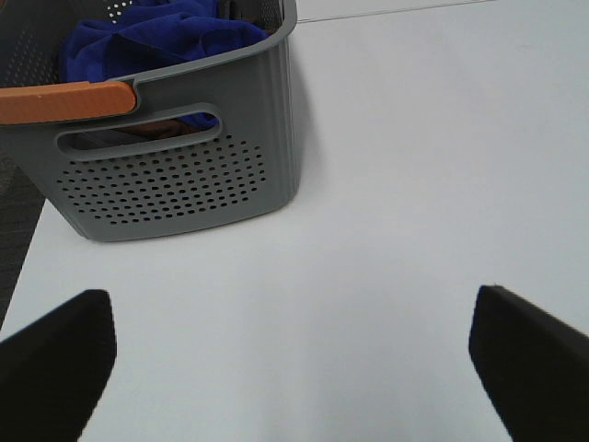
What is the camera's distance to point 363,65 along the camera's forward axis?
0.611 m

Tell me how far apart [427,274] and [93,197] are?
297mm

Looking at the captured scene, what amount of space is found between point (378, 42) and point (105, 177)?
1.433 feet

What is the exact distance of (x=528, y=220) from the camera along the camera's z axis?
1.414 ft

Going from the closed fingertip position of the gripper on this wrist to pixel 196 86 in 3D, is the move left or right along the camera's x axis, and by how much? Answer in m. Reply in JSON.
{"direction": "left", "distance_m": 0.066}

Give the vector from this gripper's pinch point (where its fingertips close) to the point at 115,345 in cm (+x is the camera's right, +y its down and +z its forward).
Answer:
(-4.7, 0.7, 0.2)

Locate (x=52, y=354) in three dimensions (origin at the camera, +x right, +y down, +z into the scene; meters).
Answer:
(-0.048, 0.030, 0.091)

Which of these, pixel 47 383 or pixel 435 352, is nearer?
pixel 47 383

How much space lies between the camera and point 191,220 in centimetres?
43.1

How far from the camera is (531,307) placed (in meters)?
0.106

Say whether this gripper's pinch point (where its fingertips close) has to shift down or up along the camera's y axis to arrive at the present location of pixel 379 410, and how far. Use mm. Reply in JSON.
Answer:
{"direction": "down", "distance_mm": 121}

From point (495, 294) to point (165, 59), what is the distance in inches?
17.04

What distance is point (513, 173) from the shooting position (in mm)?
469

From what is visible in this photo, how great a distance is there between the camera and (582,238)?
1.355 ft

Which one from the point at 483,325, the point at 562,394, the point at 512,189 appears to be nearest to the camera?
the point at 562,394

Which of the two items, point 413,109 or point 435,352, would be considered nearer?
point 435,352

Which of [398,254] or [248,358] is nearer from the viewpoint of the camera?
[248,358]

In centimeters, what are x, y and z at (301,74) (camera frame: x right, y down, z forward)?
(1.2, -17.1, 61.2)

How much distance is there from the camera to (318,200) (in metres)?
0.468

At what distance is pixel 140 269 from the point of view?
1.414ft

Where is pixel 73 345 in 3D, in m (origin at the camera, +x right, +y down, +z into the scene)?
(-0.047, 0.031, 0.099)

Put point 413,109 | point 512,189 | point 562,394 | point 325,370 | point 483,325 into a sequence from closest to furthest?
point 562,394
point 483,325
point 325,370
point 512,189
point 413,109

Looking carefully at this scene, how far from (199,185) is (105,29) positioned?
264mm

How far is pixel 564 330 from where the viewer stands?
0.094 meters

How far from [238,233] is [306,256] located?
7.3cm

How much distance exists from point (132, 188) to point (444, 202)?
0.294m

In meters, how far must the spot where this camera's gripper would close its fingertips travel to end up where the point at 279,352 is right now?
0.264
